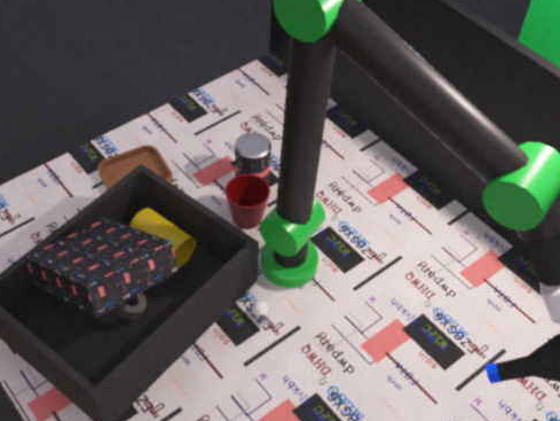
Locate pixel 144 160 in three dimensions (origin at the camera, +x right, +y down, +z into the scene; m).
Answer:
(-0.295, -0.110, 1.688)

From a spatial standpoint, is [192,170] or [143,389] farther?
[192,170]

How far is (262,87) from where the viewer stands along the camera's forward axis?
1.858 metres

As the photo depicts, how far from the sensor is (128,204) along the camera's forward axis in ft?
5.038

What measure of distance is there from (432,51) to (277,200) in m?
0.430

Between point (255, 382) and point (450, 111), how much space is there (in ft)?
1.972

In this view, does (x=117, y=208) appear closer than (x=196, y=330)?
No

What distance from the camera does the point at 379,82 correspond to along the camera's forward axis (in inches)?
41.41

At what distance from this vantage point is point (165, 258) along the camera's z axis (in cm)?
132.2

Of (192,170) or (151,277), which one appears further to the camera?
(192,170)

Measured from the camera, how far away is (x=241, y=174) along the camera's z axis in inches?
61.50

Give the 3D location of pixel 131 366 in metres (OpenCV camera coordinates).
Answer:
(-0.239, 0.250, 1.246)

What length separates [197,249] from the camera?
1538mm

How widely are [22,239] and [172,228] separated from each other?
33.1 cm

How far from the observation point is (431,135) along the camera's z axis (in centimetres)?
161.4

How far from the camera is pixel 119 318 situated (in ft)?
4.689

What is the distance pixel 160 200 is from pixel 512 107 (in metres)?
0.683
